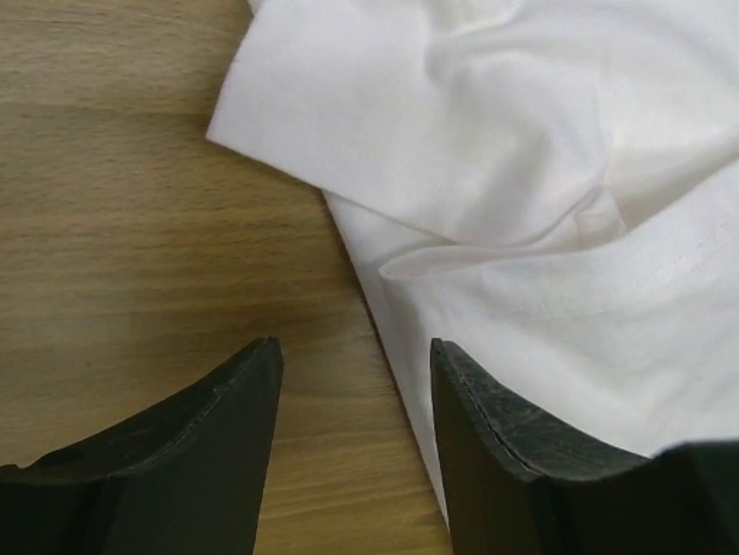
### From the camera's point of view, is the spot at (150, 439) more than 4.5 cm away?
yes

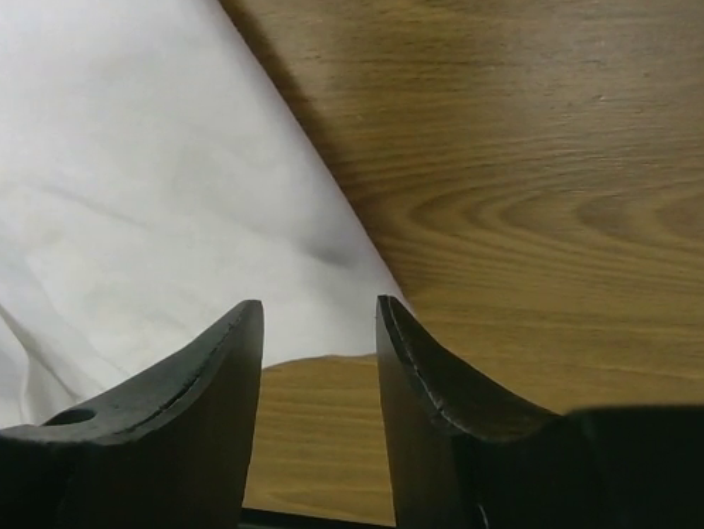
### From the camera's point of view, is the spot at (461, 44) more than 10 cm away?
yes

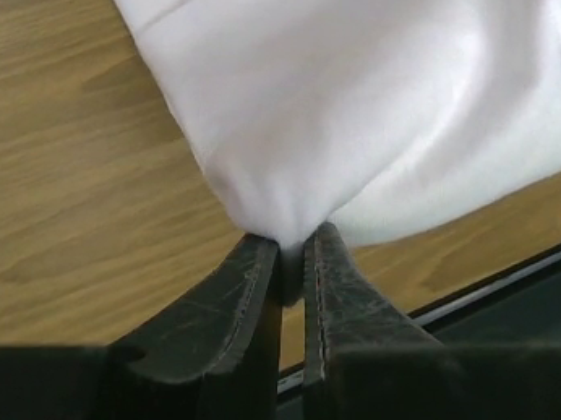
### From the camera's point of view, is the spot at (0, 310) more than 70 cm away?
no

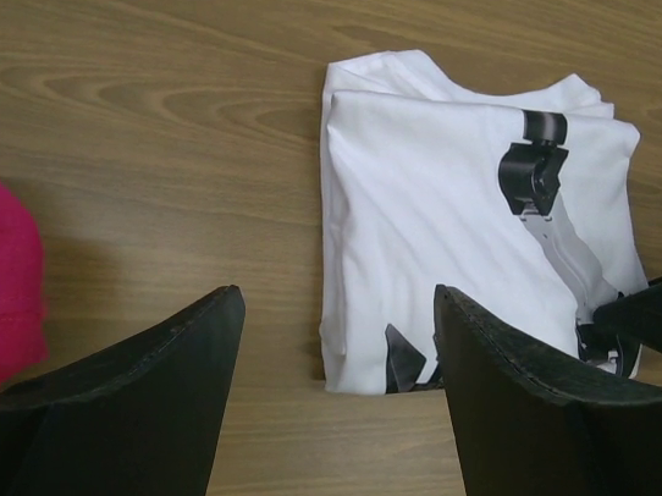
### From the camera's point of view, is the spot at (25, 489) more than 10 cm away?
no

